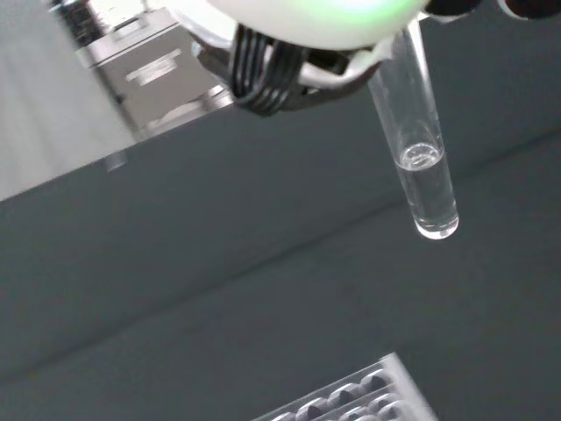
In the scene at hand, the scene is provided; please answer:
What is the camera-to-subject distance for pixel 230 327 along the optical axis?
1.664ft

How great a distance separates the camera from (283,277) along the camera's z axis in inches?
21.06

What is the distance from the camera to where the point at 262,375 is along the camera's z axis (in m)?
0.463

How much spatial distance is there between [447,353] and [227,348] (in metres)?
0.192

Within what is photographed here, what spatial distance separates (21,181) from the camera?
180.0cm

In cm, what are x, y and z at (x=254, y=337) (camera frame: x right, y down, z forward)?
(-2.6, 11.6, 49.2)

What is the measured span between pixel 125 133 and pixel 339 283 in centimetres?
149.7

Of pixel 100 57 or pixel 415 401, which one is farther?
pixel 100 57

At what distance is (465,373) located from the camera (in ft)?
1.383

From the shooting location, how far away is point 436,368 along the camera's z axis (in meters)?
0.430

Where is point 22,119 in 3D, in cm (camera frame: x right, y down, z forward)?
(-101.0, -35.6, 209.6)

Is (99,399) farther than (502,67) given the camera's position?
No

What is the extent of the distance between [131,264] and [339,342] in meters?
0.264

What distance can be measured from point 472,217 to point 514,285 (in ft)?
0.291

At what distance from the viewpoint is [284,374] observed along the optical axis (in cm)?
45.9

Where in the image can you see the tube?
[420,158]

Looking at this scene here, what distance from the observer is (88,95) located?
2.114m

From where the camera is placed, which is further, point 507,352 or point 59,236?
point 59,236
